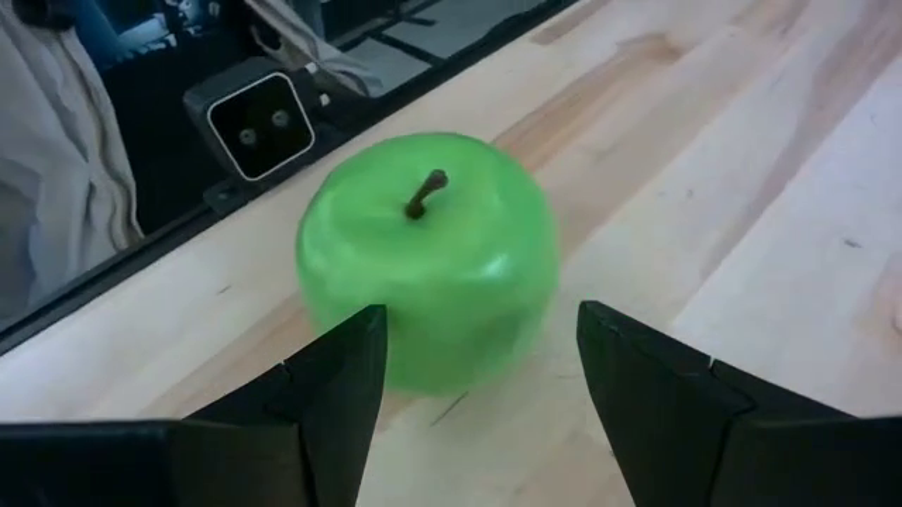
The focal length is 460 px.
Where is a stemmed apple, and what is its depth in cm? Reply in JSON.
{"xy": [427, 261], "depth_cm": 11.3}
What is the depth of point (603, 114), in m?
0.25
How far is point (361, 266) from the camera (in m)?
0.12
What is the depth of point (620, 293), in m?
0.18
